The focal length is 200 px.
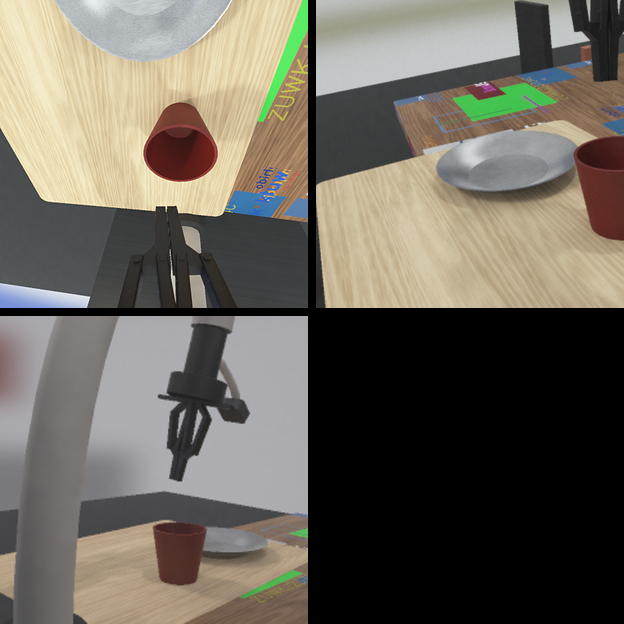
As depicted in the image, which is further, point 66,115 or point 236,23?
point 66,115

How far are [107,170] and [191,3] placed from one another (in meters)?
0.261

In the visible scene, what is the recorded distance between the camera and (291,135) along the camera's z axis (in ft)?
0.864

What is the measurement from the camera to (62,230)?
7.333 ft

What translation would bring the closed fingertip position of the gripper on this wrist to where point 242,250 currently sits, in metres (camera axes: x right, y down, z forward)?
(0.287, 0.277, 0.497)

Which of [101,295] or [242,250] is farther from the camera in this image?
[242,250]

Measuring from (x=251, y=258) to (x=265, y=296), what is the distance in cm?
10.3

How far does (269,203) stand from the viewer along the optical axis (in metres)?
0.353

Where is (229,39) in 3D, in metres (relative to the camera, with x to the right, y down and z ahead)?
(0.078, -0.118, 0.202)

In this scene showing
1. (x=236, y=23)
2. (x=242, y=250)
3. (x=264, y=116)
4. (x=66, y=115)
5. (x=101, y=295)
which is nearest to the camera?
(x=236, y=23)

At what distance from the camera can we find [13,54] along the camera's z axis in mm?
234

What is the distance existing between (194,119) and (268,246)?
2.240 feet

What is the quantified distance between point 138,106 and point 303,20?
7.45 inches

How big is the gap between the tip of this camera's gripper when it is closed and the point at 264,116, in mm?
187

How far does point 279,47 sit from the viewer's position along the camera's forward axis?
202mm

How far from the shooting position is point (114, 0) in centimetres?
18.9

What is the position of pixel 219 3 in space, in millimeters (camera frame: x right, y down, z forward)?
(57, -131, 169)

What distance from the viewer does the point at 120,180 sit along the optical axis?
355 mm

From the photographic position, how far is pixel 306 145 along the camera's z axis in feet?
0.887

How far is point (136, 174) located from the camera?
0.341 metres

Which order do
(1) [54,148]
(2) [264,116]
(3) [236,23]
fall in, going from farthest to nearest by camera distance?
(1) [54,148]
(2) [264,116]
(3) [236,23]

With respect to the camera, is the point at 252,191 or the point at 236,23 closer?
the point at 236,23

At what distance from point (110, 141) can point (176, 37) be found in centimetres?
17.0

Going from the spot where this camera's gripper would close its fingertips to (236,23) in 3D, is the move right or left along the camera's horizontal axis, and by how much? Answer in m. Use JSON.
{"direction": "right", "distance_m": 0.072}

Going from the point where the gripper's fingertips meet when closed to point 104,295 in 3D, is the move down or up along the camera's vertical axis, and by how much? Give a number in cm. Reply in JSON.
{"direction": "down", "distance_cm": 33.8}

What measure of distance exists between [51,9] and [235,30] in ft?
0.622

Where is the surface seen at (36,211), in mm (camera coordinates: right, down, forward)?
(-1220, 591, 2034)
